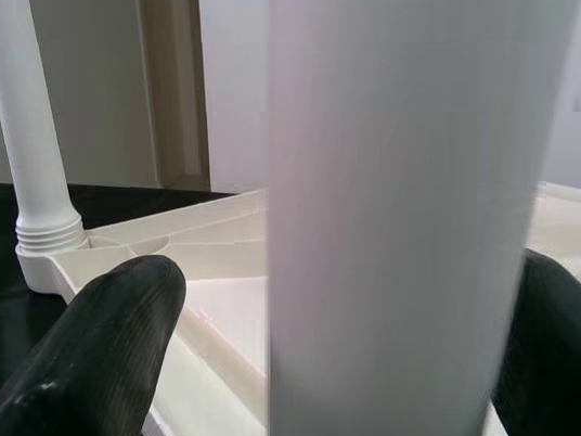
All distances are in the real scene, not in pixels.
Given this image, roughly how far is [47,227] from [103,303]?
0.298 meters

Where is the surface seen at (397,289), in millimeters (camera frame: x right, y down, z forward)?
(14, 10, 60)

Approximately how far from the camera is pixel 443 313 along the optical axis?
6.2 centimetres

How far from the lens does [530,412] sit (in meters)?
0.069

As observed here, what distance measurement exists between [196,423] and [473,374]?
0.170 metres

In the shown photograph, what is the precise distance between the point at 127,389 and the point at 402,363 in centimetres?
4.2

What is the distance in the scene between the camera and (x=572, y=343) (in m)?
0.063

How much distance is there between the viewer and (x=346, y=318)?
0.062m

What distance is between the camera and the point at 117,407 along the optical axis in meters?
0.063

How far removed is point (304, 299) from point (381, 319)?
0.038ft

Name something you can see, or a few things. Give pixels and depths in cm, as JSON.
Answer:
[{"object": "leg", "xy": [410, 222], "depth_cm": 5.8}]

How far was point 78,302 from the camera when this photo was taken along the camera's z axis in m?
0.069

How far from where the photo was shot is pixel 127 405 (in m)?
0.066

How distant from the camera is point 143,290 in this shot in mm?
76

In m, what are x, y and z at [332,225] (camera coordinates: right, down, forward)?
(0.006, 0.001, 0.061)
